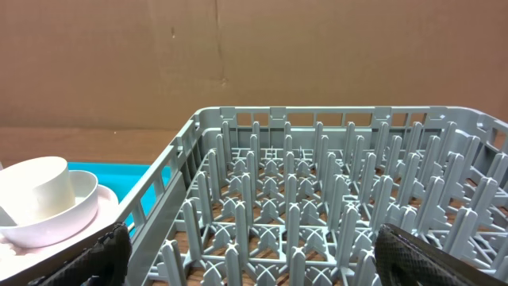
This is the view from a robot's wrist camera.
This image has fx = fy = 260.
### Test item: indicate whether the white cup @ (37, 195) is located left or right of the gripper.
Left

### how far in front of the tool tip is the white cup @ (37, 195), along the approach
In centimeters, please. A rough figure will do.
16 cm

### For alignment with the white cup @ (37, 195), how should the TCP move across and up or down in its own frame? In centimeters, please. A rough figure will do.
24 cm left and 10 cm down

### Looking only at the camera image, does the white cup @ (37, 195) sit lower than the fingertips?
No

